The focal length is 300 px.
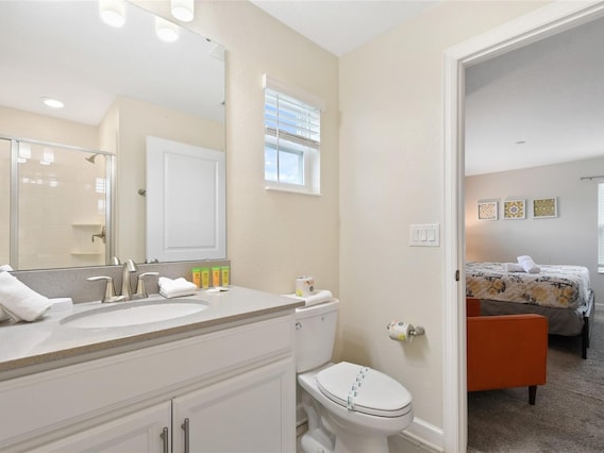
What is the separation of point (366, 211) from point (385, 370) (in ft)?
3.31

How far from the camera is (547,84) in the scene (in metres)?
2.51

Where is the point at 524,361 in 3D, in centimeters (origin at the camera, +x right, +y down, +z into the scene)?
(148, 90, 200)

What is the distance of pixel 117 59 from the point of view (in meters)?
1.30

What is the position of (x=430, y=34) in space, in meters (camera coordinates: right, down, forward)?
(0.72, -1.08, 1.69)

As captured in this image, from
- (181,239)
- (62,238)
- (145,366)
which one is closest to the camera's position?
(145,366)

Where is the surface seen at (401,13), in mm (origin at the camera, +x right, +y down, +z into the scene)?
(572, -1225, 1730)

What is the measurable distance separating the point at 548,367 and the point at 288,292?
2560 millimetres

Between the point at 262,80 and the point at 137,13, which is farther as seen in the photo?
the point at 262,80

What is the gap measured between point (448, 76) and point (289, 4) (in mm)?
960

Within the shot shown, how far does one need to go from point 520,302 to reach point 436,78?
9.32 feet

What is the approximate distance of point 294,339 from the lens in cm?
118

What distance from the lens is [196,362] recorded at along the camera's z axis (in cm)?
89

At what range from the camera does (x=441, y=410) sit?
160 cm

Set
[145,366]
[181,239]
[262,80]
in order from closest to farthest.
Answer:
[145,366] < [181,239] < [262,80]

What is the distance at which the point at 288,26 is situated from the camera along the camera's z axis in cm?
187

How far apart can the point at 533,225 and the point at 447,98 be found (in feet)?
16.9

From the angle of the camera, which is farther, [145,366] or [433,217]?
[433,217]

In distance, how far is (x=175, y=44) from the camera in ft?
4.76

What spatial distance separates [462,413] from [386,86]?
6.21 feet

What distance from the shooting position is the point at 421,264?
1.71 m

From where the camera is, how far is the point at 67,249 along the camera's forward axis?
3.81 ft

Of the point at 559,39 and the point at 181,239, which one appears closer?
the point at 181,239
